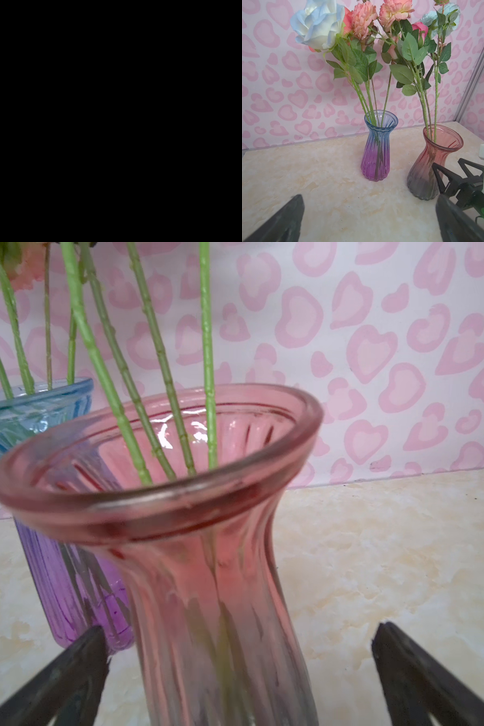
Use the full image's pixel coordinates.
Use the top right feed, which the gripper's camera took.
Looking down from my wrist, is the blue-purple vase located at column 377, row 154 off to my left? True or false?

False

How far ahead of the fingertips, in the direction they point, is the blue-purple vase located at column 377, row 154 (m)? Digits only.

0.291

